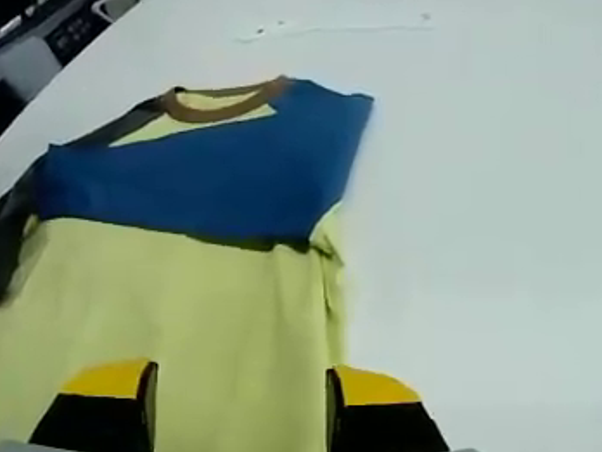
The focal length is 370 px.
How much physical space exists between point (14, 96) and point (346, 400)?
105.01 inches

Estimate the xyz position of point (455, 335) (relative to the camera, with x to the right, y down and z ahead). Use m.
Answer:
(0.084, 0.058, 0.178)

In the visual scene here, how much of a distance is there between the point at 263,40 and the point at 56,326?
1.338ft

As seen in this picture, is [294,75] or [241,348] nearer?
[241,348]

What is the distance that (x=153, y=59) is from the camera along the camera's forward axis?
1.592 ft

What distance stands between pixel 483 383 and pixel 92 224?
309 mm

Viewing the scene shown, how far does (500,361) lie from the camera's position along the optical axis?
0.163 metres

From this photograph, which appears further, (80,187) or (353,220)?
(80,187)

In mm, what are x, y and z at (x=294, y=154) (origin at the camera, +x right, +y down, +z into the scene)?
(-4, -53, 270)

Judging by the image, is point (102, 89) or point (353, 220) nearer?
point (353, 220)

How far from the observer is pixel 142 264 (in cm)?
24.2

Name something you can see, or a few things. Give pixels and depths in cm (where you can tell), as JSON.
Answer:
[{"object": "garment", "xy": [161, 288], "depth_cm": 22.7}, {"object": "white table", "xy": [559, 115]}]

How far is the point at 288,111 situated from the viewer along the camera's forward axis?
0.313 metres

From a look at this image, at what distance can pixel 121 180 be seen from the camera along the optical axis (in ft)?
0.982

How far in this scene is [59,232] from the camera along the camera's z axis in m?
0.280

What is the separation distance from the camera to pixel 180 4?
663 mm

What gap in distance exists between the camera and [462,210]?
22.3 cm

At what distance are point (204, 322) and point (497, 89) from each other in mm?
313
